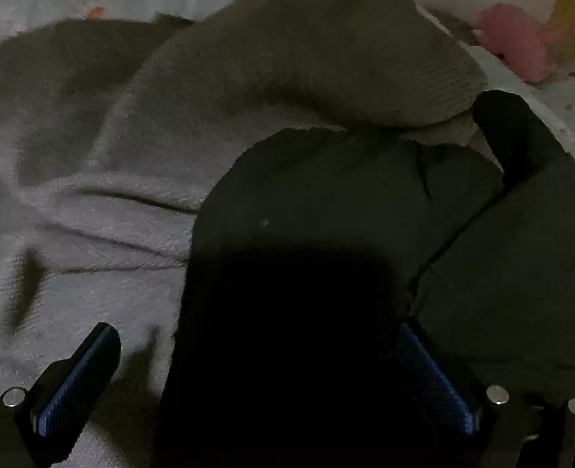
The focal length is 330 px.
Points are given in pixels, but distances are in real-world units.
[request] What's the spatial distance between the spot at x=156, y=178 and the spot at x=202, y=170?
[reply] About 1.0 inches
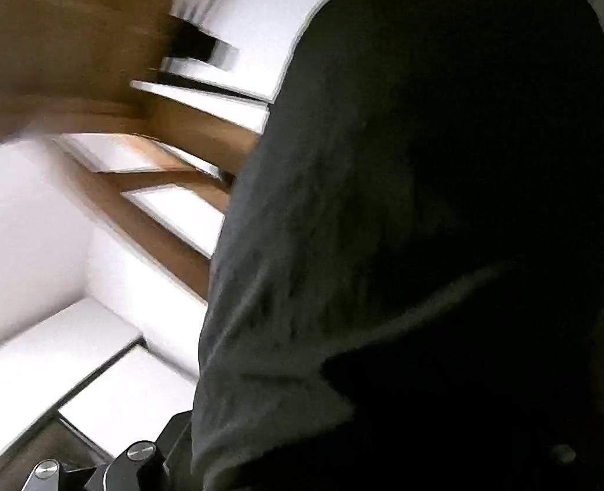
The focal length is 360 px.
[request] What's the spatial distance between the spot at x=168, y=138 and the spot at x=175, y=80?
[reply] About 6.8 inches
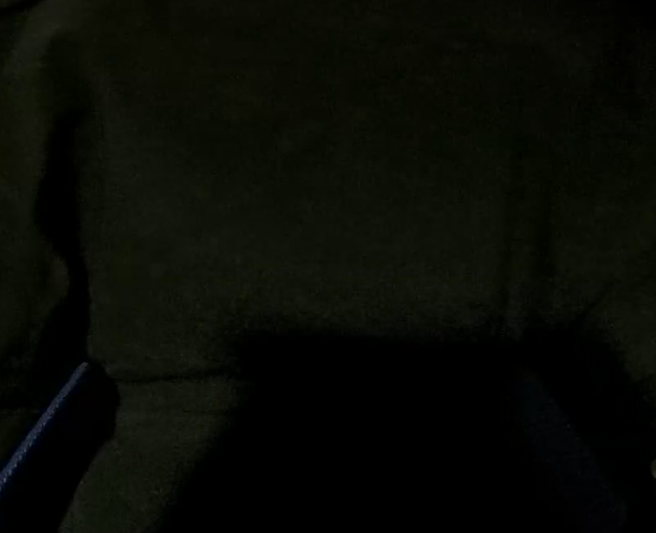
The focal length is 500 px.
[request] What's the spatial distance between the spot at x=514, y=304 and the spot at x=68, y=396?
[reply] About 4.0 inches
